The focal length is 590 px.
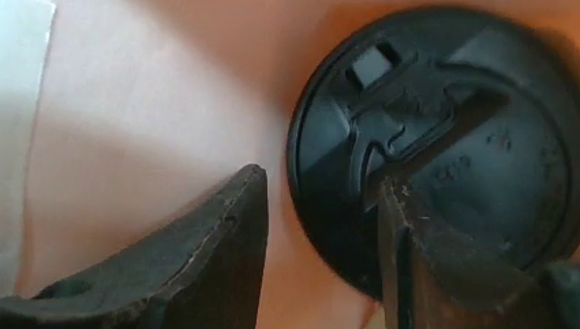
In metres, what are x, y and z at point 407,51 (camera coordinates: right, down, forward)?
(0.030, -0.029, 0.147)

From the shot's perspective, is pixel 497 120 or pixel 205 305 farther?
pixel 497 120

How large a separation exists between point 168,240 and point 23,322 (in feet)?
0.177

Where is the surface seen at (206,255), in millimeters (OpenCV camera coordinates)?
(-13, 14, 93)

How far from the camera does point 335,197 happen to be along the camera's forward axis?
0.153 meters

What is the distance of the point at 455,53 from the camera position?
0.473 feet

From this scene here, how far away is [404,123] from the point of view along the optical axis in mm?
149

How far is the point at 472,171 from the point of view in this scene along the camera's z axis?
5.66 inches

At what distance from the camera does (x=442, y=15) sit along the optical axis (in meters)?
0.144

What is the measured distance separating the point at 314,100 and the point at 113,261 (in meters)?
0.076

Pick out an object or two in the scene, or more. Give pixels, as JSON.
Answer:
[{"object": "takeout coffee", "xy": [543, 176]}]

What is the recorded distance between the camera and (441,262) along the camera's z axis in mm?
86

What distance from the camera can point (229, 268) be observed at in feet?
0.349

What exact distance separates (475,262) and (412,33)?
0.254ft

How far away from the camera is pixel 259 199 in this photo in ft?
0.446

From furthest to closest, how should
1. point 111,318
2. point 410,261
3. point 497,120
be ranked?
point 497,120
point 410,261
point 111,318

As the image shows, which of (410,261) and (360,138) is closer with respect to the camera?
(410,261)
